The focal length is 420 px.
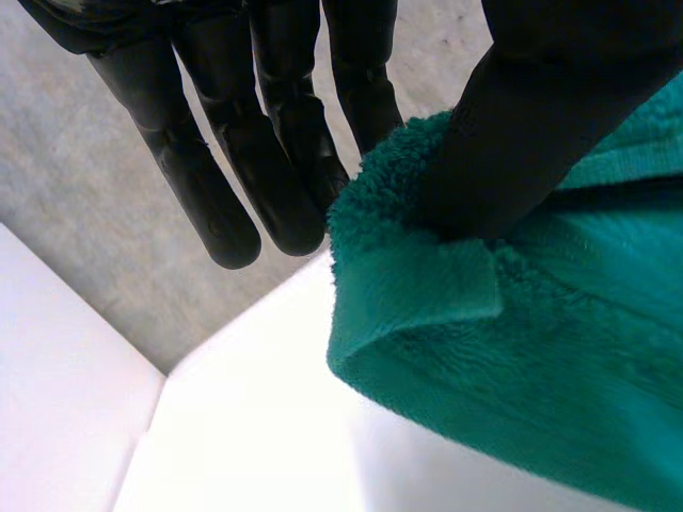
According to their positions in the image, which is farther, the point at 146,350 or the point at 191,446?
the point at 146,350

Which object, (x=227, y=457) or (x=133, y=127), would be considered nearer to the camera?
(x=227, y=457)

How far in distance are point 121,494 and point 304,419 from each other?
0.802 feet

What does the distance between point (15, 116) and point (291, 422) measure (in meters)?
0.541

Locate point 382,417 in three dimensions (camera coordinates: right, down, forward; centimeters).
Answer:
(2.8, 11.2, 29.6)

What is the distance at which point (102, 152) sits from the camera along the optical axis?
1.896 ft

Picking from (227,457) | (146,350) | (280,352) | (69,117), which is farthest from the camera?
(146,350)

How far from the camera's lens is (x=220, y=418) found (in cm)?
43.9

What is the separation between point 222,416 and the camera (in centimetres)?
43.8

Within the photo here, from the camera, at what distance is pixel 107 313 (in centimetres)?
63.7

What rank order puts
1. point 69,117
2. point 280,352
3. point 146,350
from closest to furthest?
point 280,352 < point 69,117 < point 146,350

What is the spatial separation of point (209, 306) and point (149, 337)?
0.106 metres

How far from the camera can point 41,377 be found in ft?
1.520

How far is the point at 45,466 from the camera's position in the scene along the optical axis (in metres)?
0.396

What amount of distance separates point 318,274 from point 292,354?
0.176 metres

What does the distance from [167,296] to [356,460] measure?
475 millimetres

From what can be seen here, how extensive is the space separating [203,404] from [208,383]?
0.147 feet

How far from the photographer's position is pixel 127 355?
2.033 ft

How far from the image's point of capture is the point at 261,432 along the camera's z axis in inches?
14.60

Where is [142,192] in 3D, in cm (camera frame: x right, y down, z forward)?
(-28.9, -9.7, 60.3)

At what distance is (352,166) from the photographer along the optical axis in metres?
0.655

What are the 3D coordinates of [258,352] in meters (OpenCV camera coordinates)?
(-0.103, 0.114, 0.515)

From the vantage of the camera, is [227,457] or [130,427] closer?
[227,457]
